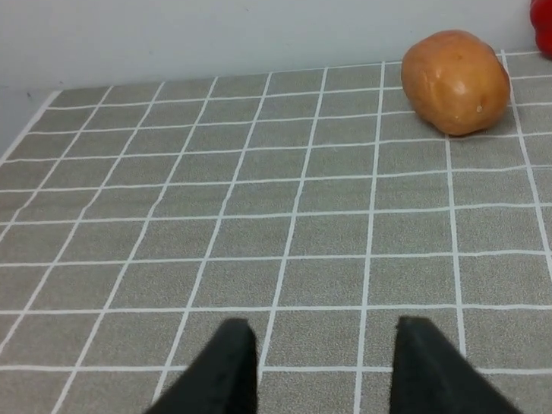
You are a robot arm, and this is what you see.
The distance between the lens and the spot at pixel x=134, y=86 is 58.3 centimeters.
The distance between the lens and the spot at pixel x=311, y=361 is 30.5 centimeters.
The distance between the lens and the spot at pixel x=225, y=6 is 53.2 centimeters.
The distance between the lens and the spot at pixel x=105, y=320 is 35.1 centimeters.
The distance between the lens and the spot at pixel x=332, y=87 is 51.6 centimeters.
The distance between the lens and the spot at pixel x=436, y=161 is 41.2 centimeters.
